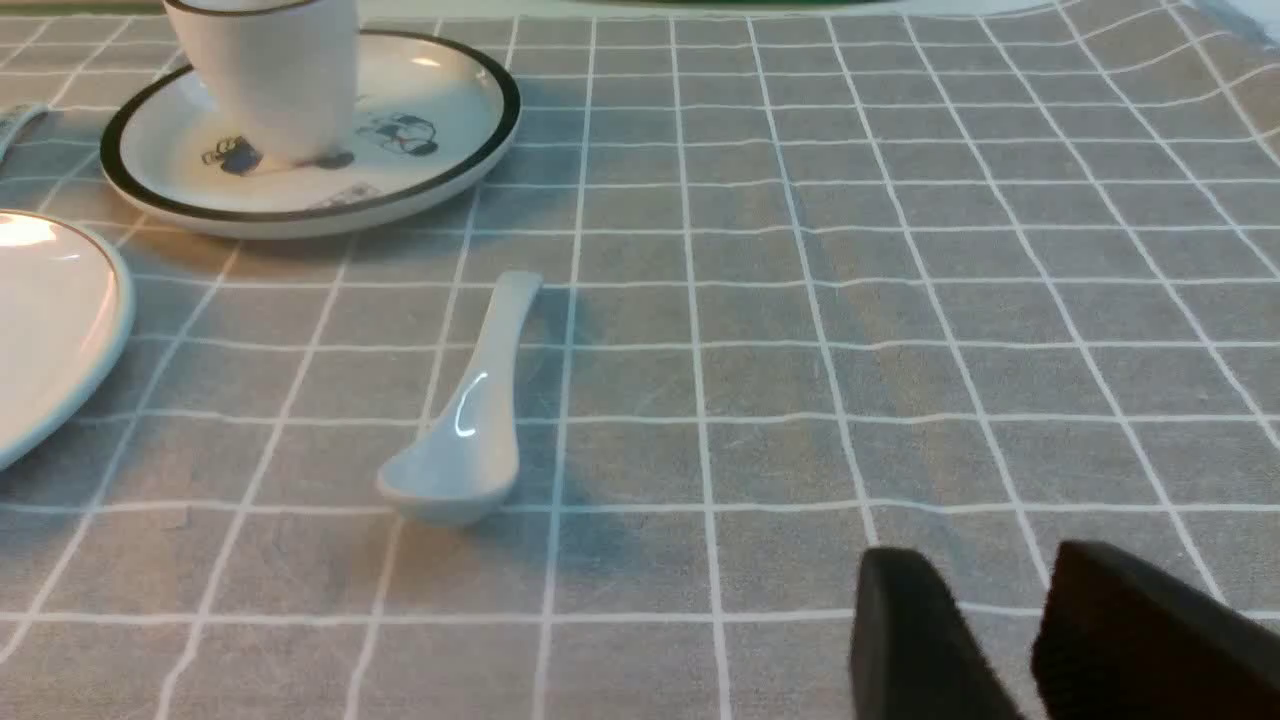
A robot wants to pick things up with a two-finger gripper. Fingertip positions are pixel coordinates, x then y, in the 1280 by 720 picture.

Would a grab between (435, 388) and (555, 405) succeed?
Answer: Yes

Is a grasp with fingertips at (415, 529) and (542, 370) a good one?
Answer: No

